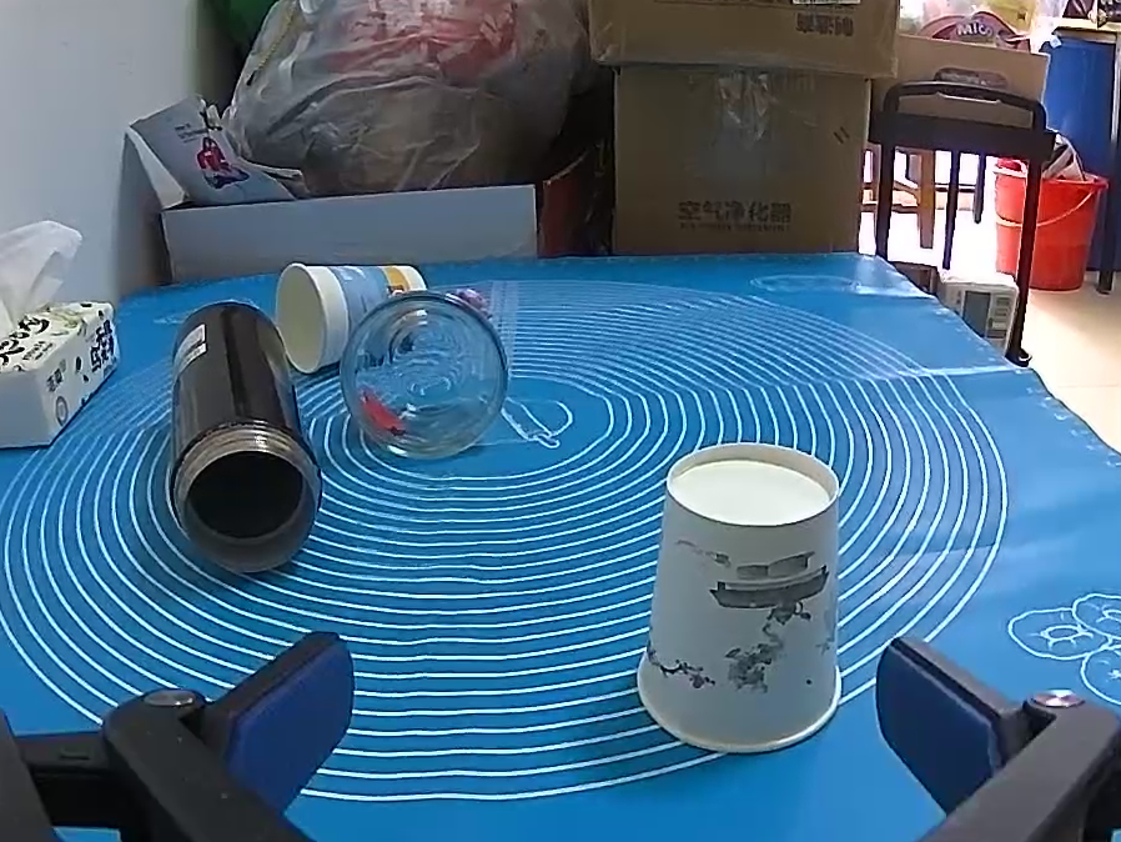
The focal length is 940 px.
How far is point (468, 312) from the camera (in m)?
0.454
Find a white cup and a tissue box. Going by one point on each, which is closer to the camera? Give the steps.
White cup: at (738, 671), depth ≈ 26.7 cm
Tissue box: at (16, 390), depth ≈ 45.7 cm
Depths: 26.7 < 45.7
Answer: white cup
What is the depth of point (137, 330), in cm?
66.8
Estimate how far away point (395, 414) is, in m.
0.491
